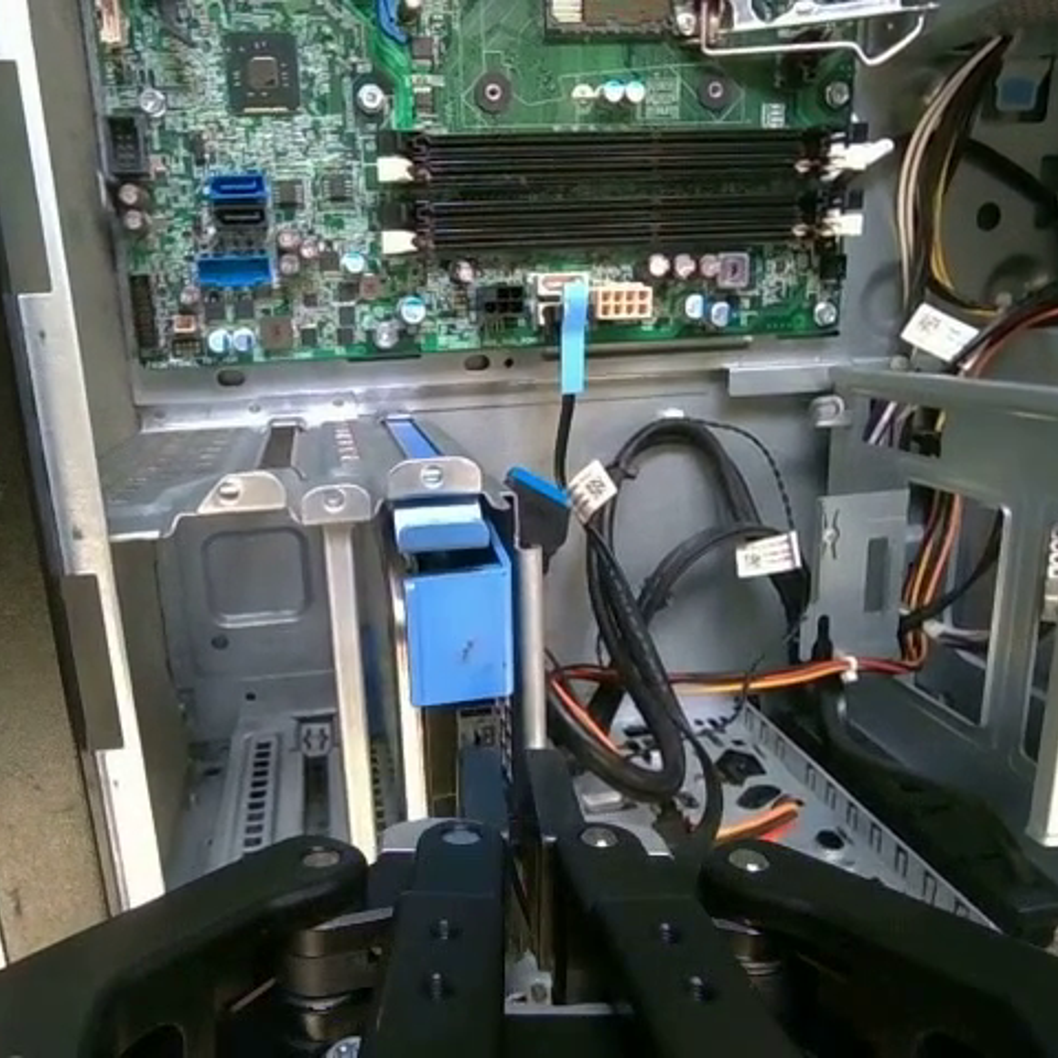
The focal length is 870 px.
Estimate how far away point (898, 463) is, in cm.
29.1
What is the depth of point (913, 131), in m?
0.305
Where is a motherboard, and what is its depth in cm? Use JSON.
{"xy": [351, 177], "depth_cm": 27.6}
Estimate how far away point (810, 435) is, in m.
0.336
